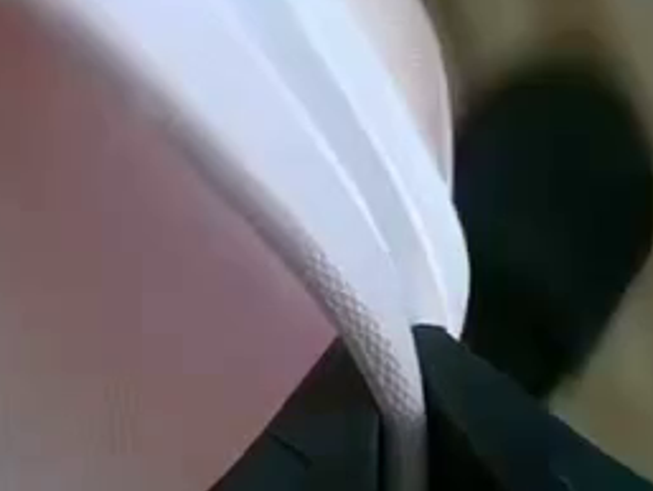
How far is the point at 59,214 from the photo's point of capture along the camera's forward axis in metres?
0.15

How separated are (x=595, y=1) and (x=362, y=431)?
1.315 ft

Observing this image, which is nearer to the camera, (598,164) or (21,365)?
(21,365)

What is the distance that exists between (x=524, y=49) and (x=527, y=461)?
36.7 centimetres

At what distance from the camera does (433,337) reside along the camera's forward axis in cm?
10.2

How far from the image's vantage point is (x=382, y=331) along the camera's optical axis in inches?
3.54

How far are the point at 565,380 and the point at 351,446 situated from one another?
0.28 meters

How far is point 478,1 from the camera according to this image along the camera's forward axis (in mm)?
415

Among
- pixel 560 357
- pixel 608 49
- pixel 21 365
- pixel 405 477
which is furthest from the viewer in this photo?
pixel 608 49

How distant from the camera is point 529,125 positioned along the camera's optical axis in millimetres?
360

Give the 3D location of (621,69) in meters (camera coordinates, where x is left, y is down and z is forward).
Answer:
(-0.147, -0.088, 0.412)

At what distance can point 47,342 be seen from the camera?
0.504 ft

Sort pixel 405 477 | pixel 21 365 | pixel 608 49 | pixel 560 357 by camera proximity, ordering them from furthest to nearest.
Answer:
pixel 608 49, pixel 560 357, pixel 21 365, pixel 405 477

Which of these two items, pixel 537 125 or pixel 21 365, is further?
pixel 537 125

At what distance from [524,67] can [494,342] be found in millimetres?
148

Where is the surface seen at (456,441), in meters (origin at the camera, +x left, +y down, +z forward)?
(-0.012, 0.018, 0.076)

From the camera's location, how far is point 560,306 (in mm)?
324

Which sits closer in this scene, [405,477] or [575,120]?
[405,477]

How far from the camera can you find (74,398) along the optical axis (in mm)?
152

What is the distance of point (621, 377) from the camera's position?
359 mm

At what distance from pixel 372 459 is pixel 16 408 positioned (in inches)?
4.04

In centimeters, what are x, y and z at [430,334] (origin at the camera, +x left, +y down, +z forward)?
(-1.3, 1.1, 10.5)

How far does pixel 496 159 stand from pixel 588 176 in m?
0.04
